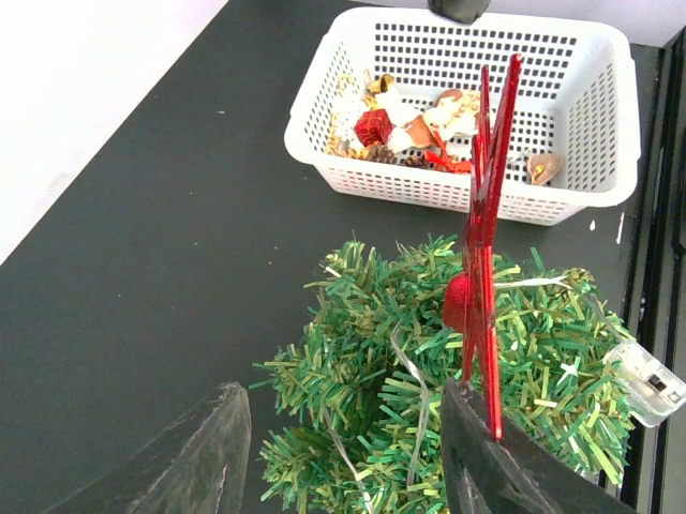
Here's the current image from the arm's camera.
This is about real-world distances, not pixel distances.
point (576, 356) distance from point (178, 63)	73.6 centimeters
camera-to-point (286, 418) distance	41.5 centimeters
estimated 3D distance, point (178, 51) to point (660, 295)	76.7 centimeters
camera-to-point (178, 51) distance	70.1 centimeters
